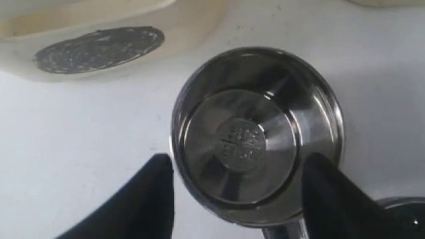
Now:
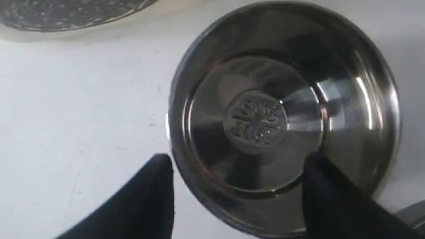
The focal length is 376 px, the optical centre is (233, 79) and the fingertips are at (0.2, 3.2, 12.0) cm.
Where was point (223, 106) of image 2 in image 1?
[213, 132]
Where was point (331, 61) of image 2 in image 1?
[294, 90]
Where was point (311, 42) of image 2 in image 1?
[278, 76]
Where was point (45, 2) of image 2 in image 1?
[75, 51]
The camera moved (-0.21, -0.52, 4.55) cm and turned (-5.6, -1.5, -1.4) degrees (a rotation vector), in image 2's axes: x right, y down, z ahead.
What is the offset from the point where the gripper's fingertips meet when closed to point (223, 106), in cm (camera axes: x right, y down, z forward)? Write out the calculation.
Same point in image 1: (213, 132)
Lens distortion: small, but there's too little parallax to triangulate reliably
Depth ≈ 18.0 cm
Right of the camera = (x − centre x) × depth ÷ focal length = (223 − 233) × 18.0 ÷ 376 = -0.5 cm
Down from the camera = (y − centre y) × depth ÷ focal length = (106 − 79) × 18.0 ÷ 376 = 1.3 cm
From the fingertips = (right, down, depth) − fingertips = (-0.5, 1.3, 18.0) − (0.2, 3.2, 12.0) = (-0.7, -1.9, 6.0) cm
Between the fingers? no
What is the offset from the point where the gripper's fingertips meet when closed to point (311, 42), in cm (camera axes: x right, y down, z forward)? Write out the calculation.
Same point in image 1: (278, 76)
Lens distortion: small
Corrected for the turn = (278, 76) rotated by (5.6, 1.5, 1.4) degrees = (289, 40)
Shift in x = 289 − 311 = -22 px
Pixels from centre = 289 − 233 = 56 px
Depth = (focal length × move right − pixels from centre × move ahead) ÷ shift = (376 × (-0.21) − 56 × 4.55) ÷ (-22) = (-78.96 − 254.8) ÷ (-22) = -333.76 ÷ (-22) = 15.2 cm
Right of the camera = (x − centre x) × depth ÷ focal length = (311 − 233) × 15.2 ÷ 376 = 3.2 cm
Down from the camera = (y − centre y) × depth ÷ focal length = (42 − 79) × 15.2 ÷ 376 = -1.5 cm
From the fingertips = (right, down, depth) − fingertips = (3.2, -1.5, 15.2) − (0.2, 3.2, 12.0) = (3.0, -4.7, 3.2) cm
Between the fingers? no
